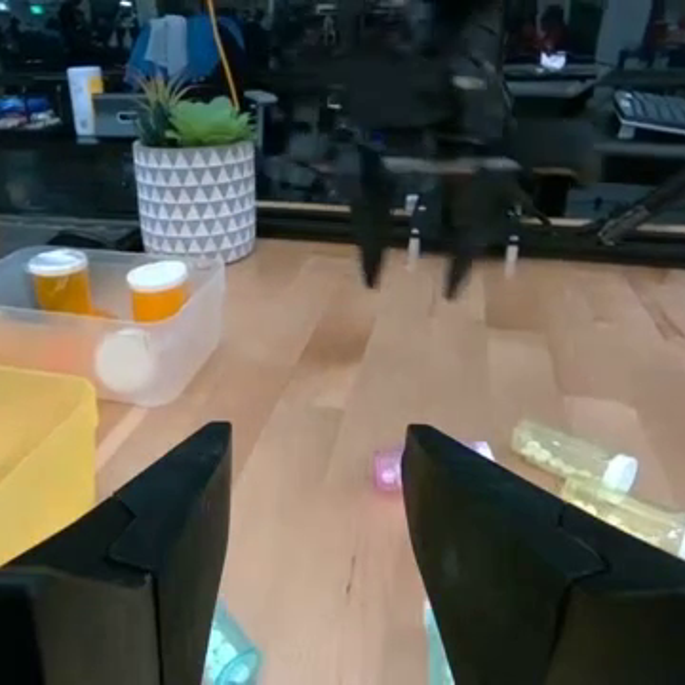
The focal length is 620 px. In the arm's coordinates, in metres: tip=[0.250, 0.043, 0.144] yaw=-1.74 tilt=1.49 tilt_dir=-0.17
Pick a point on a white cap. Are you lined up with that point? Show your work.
White cap: pixel (625, 465)
Where the gripper would land if it went straight down: below the picture
Error right in the picture ≈ 0.184 m
Error up in the picture ≈ 0.181 m
Picture right, in the arm's axes = (cos(yaw), sin(yaw)) = (cos(-1.74), sin(-1.74)) = (-0.168, -0.986)
Picture up, in the arm's axes = (-sin(yaw), cos(yaw)) = (0.986, -0.168)
Move = error right × picture right + error up × picture up = 0.184 × (-0.168, -0.986) + 0.181 × (0.986, -0.168) = (0.148, -0.212) m
Goal = tip + move = (0.250, 0.043) + (0.148, -0.212) = (0.398, -0.169) m
Length of the move = √(0.148² + (-0.212)²) = 0.259 m
Lined up (within 0.02 m)? 0.259 ≥ 0.02, so no
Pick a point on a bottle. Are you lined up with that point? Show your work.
Bottle: pixel (552, 450)
Where the gripper would land if it went straight down: below the picture
Error right in the picture ≈ 0.160 m
Error up in the picture ≈ 0.210 m
Picture right, in the arm's axes = (cos(yaw), sin(yaw)) = (cos(-1.74), sin(-1.74)) = (-0.168, -0.986)
Picture up, in the arm's axes = (-sin(yaw), cos(yaw)) = (0.986, -0.168)
Move = error right × picture right + error up × picture up = 0.160 × (-0.168, -0.986) + 0.210 × (0.986, -0.168) = (0.180, -0.193) m
Goal = tip + move = (0.250, 0.043) + (0.180, -0.193) = (0.430, -0.150) m
Length of the move = √(0.180² + (-0.193)²) = 0.264 m
Lined up (within 0.02 m)? 0.264 ≥ 0.02, so no
